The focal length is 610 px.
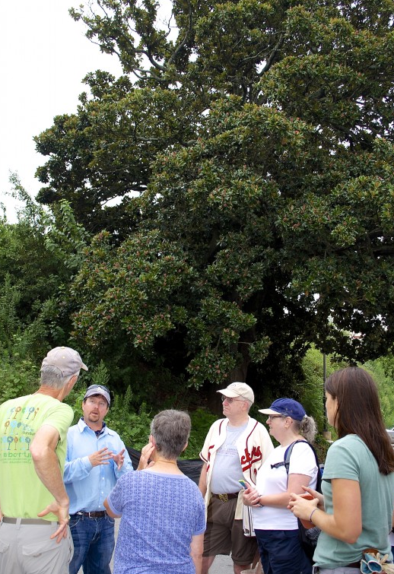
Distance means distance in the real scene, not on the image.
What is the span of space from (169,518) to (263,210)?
11.4 meters

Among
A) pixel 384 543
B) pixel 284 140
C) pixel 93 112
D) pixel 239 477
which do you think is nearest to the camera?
pixel 384 543

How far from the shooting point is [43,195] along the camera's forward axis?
59.3 ft

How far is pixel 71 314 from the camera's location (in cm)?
1467

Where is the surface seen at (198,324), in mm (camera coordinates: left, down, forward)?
(-42, 814, 13363)

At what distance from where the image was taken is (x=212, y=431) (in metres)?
5.00

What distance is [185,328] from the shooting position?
15.3 metres

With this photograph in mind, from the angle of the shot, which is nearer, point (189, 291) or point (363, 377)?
point (363, 377)

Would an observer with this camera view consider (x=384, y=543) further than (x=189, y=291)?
No

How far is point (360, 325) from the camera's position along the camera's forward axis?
17007 mm

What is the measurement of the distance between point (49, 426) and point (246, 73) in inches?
592

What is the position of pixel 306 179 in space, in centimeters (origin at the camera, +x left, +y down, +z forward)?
(-241, -236, 1362)

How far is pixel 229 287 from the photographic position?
13.9 metres

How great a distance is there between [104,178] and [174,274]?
539cm

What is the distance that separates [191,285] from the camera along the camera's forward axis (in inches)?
539

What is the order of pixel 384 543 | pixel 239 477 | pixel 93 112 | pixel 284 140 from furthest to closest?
pixel 93 112
pixel 284 140
pixel 239 477
pixel 384 543

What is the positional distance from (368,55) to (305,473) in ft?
41.8

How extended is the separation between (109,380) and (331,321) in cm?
792

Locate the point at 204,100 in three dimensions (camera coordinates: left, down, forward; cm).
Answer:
(-19, -481, 1609)

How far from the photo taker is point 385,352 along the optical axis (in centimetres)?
1740

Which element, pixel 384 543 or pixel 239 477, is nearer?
pixel 384 543

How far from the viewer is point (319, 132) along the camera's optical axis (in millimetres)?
15051

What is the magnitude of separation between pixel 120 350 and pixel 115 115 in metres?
5.85
